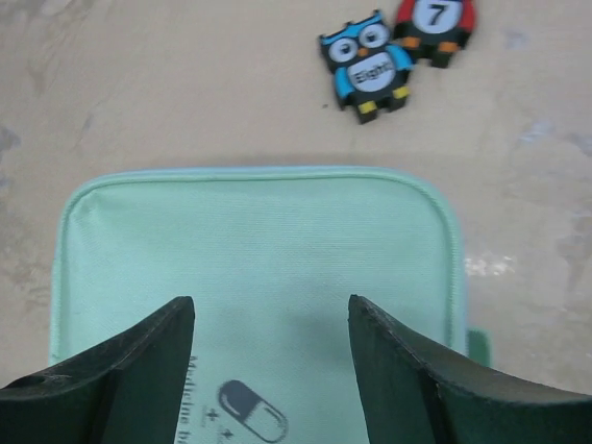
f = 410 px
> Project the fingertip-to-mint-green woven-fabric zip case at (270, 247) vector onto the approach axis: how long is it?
0.062 metres.
